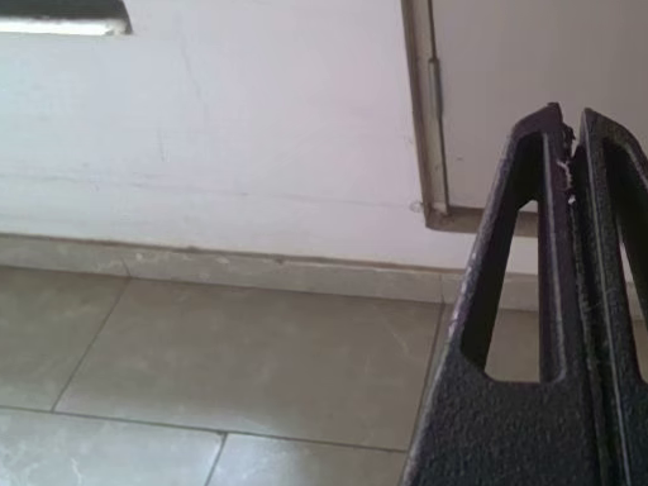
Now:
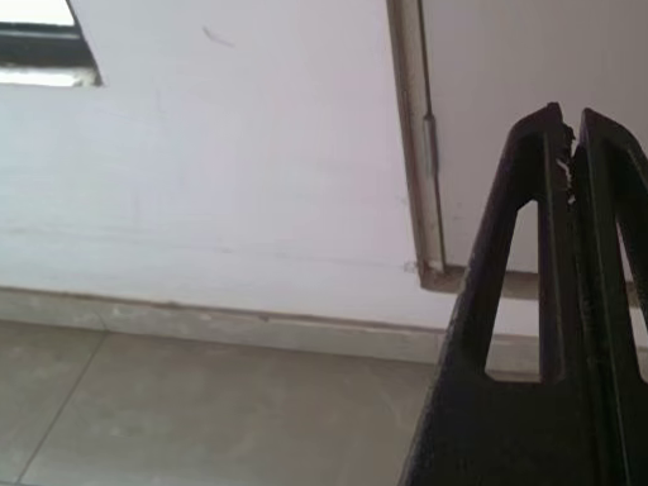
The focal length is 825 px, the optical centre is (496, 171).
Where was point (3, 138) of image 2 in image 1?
[38, 87]
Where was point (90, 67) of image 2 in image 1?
[121, 17]
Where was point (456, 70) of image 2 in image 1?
[458, 15]
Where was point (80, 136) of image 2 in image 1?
[110, 83]
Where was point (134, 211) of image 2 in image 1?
[159, 157]
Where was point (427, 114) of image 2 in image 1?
[431, 58]
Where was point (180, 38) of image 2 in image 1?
out of view
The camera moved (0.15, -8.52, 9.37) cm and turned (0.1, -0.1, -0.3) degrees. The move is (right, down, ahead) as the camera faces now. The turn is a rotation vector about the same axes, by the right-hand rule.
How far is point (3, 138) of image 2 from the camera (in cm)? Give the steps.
Same point in image 1: (38, 87)
Lens distortion: small
Corrected for the turn = (38, 87) rotated by (-0.1, 0.1, 0.3) degrees = (40, 86)
Disparity in y = 86 - 138 = -52 px
Pixels from centre = 86 - 171 = -85 px
Depth = (focal length * move down - pixels from centre * move ahead) / disparity = (825 * (-8.52) - (-85) * 9.37) / (-52) = (-7029 - (-796.45)) / (-52) = -6232.55 / (-52) = 119.9 cm
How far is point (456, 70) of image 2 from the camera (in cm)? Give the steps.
Same point in image 1: (458, 15)
Lens distortion: small
Corrected for the turn = (458, 15) rotated by (-0.1, 0.1, 0.3) degrees = (460, 16)
Disparity in y = 16 - 70 = -54 px
Pixels from centre = 16 - 171 = -155 px
Depth = (focal length * move down - pixels from centre * move ahead) / disparity = (825 * (-8.52) - (-155) * 9.37) / (-54) = (-7029 - (-1452.35)) / (-54) = -5576.65 / (-54) = 103.3 cm
